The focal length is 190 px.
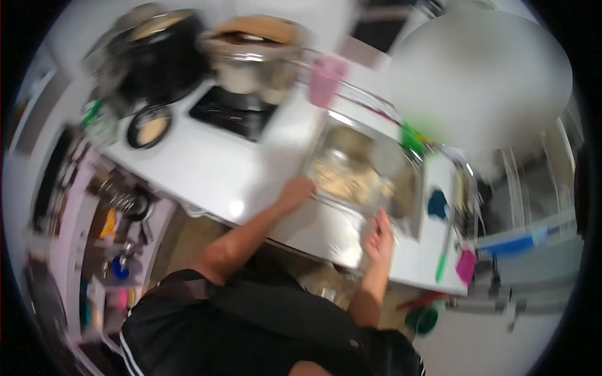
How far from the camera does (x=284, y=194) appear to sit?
43.5 centimetres

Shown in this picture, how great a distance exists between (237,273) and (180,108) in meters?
0.765

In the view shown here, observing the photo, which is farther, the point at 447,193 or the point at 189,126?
the point at 447,193

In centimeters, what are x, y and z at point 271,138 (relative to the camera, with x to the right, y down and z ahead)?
(-7.3, -15.6, 57.5)

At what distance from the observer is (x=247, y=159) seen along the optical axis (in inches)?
22.18

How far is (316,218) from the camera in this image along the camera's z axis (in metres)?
0.517

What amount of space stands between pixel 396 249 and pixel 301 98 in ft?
2.007

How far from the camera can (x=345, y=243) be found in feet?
1.666

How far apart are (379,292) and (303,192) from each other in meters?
0.310

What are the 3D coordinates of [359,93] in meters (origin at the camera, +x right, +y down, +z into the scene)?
(0.246, -0.368, 0.639)

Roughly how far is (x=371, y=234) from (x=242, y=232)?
305 millimetres

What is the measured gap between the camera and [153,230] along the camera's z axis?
1091 millimetres

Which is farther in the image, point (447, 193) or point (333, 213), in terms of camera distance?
point (447, 193)

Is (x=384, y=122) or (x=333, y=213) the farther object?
(x=384, y=122)

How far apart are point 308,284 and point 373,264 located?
0.937 m

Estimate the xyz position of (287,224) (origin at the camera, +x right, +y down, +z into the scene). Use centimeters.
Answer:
(-2.2, 9.2, 50.0)

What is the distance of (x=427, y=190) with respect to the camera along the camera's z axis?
1.934 ft

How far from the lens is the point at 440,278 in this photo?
0.477 m

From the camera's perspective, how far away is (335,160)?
78.8 centimetres

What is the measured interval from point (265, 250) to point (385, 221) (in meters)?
0.697

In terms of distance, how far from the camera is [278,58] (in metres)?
0.430
